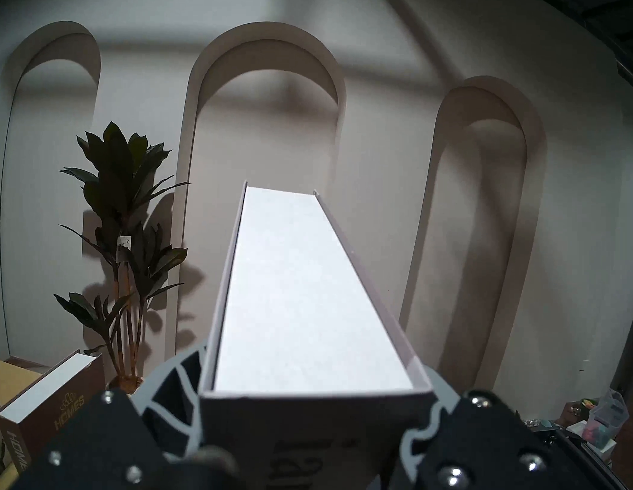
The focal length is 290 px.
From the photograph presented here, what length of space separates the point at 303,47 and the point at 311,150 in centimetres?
57.5

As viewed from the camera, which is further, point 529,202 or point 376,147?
point 529,202

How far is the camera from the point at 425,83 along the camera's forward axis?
59.27 inches

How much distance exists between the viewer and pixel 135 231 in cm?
135.3

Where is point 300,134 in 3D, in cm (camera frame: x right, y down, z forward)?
(-9.0, -62.5, 164.3)

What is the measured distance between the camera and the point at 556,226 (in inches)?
66.67

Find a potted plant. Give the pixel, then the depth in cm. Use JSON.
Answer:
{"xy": [124, 233], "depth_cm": 126.4}

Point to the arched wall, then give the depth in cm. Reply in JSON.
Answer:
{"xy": [381, 92], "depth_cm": 148.4}

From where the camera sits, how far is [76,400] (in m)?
0.309

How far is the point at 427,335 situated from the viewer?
188.2cm

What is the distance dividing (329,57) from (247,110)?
1.707ft

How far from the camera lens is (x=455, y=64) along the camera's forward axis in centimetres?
151.3

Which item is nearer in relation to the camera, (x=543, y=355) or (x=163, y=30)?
(x=163, y=30)

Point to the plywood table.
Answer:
(7, 370)

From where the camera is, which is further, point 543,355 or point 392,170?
point 543,355

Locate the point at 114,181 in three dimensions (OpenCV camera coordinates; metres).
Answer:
(-0.824, -0.267, 1.103)

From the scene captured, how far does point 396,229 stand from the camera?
1572 mm

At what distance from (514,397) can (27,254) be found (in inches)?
132.13

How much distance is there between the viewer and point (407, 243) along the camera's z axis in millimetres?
1588

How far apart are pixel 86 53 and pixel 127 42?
419 millimetres

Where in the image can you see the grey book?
[311,300]
